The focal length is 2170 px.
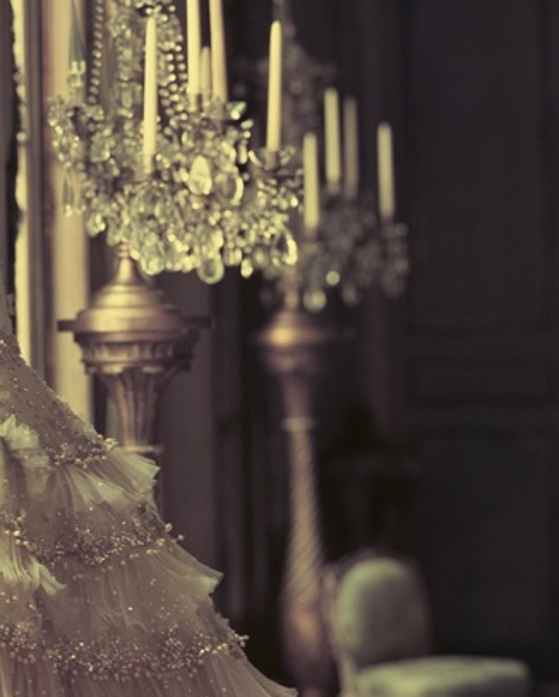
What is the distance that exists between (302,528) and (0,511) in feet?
10.9

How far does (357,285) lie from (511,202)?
645 mm

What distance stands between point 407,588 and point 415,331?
213 centimetres

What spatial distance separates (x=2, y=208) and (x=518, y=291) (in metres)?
4.21

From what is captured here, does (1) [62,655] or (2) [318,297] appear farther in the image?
(2) [318,297]

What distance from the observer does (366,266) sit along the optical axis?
6.00 m

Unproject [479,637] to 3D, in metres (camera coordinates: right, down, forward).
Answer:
(0.72, 1.04, 7.79)

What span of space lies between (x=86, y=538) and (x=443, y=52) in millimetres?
5211

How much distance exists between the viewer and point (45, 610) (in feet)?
9.02

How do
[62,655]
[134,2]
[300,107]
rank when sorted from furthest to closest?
[300,107] > [134,2] > [62,655]

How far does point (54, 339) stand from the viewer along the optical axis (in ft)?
16.2

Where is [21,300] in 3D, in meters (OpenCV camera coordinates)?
(-0.56, -0.10, 4.70)

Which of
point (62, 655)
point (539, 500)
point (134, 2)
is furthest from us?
point (539, 500)

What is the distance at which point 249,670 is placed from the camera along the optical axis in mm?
2963

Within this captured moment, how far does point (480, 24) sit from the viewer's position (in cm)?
781

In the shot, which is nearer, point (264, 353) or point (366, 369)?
point (264, 353)

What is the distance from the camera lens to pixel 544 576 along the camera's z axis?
25.5 feet

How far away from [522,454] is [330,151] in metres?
2.22

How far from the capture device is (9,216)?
390 cm

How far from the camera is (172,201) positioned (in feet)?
12.0

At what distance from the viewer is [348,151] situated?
6256 millimetres

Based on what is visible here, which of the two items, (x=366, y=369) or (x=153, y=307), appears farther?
(x=366, y=369)

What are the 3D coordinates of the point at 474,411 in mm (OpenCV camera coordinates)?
(694, 228, 7785)
